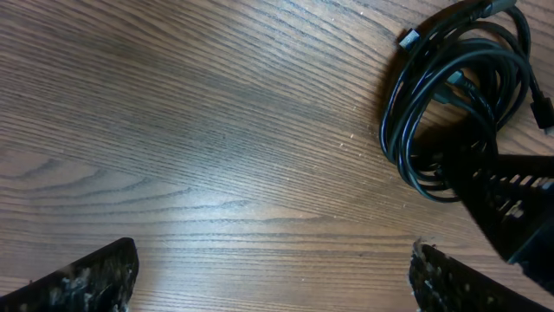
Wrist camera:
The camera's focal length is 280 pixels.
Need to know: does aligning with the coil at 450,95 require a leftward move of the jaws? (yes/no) No.
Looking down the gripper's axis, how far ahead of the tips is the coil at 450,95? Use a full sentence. To be level with the coil at 450,95, the gripper must still advance 133 millimeters.
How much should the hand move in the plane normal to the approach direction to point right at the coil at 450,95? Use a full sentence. Aligning the claw with the coil at 450,95 in the tool frame takes 127 millimeters right and 22 millimeters up.
